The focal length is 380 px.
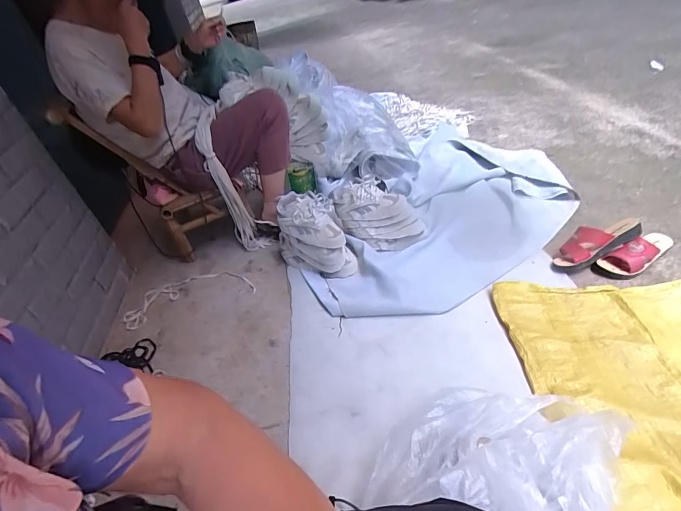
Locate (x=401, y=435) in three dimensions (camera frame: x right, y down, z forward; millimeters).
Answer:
(106, 322, 673)

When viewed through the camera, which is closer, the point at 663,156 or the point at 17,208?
the point at 17,208

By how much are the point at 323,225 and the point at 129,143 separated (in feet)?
2.070

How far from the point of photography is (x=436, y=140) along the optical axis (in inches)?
68.41

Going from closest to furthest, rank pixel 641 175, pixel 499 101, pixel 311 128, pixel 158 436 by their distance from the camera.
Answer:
pixel 158 436 → pixel 311 128 → pixel 641 175 → pixel 499 101

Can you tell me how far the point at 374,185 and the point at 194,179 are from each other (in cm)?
57.1

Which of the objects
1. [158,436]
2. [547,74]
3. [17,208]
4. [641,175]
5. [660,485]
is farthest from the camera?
[547,74]

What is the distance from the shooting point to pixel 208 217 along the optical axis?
1.324 meters

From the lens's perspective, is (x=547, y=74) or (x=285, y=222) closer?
(x=285, y=222)

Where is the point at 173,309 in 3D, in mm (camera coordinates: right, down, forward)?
(-536, 174, 1196)

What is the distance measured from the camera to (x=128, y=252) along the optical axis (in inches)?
57.48

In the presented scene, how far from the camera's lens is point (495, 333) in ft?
3.107

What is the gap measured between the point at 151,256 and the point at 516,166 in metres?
1.459

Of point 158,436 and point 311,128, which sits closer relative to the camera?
point 158,436

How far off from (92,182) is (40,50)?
0.593 metres

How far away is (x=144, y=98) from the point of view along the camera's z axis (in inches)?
41.79

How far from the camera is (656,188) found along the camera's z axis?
1.383 m

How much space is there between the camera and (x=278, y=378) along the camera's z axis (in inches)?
37.83

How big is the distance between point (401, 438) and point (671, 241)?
3.296 ft

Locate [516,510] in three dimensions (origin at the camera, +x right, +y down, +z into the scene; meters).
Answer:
(0.244, 0.358, 0.529)

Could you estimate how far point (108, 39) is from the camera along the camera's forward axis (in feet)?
3.282

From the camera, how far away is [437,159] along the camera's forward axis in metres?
1.579

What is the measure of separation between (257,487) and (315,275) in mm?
949
